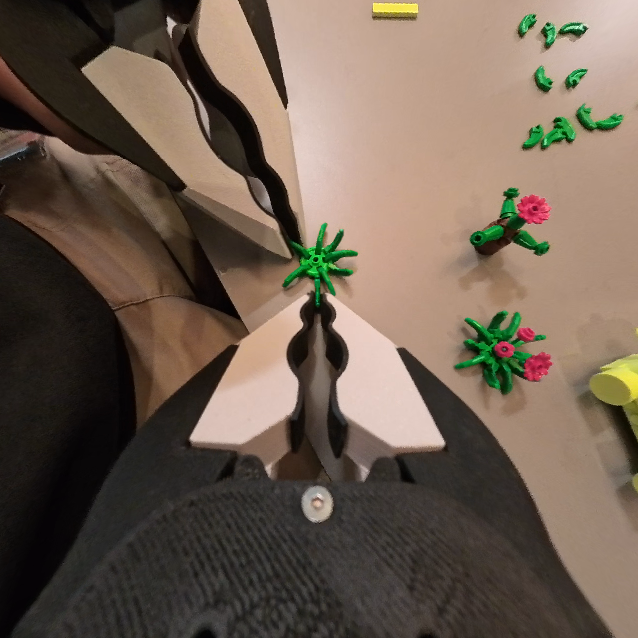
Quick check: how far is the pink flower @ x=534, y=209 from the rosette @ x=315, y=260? About 112 millimeters
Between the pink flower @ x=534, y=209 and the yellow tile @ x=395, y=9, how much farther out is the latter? About 59 millimeters
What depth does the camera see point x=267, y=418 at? About 70 millimeters
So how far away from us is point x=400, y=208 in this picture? About 167 millimeters
